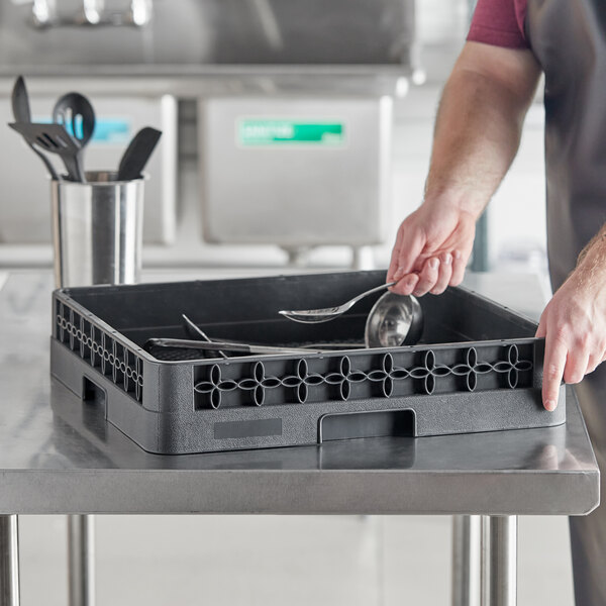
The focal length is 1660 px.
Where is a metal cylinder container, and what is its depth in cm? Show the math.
Pixel: (97, 230)
Edges: (92, 284), (103, 172)
Size in pixels = √((103 − 92)² + (284 − 172)²) = 113 px
Physical size ≈ 16.4 cm
Distance from the camera = focal length × physical size ÷ size in pixels = 1660 × 16.4 ÷ 113 = 240.9 cm
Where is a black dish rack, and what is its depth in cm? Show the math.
Pixel: (293, 385)
Edges: (51, 357), (564, 393)
Size in pixels = √((564 − 51)² + (393 − 357)²) = 514 px
Physical size ≈ 60.4 cm
Distance from the camera = focal length × physical size ÷ size in pixels = 1660 × 60.4 ÷ 514 = 195.1 cm
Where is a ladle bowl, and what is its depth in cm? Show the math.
Pixel: (394, 321)
Edges: (365, 340), (420, 305)
Size in pixels = √((420 − 365)² + (340 − 305)²) = 65 px
Physical size ≈ 8.6 cm
Distance from the camera = focal length × physical size ÷ size in pixels = 1660 × 8.6 ÷ 65 = 219.6 cm
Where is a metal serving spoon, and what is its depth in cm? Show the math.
Pixel: (328, 310)
Edges: (289, 319), (395, 283)
Size in pixels = √((395 − 289)² + (319 − 283)²) = 112 px
Physical size ≈ 14.7 cm
Distance from the camera = focal length × physical size ÷ size in pixels = 1660 × 14.7 ÷ 112 = 217.9 cm
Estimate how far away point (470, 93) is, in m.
2.500
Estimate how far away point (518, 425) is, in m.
1.977
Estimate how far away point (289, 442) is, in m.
1.909
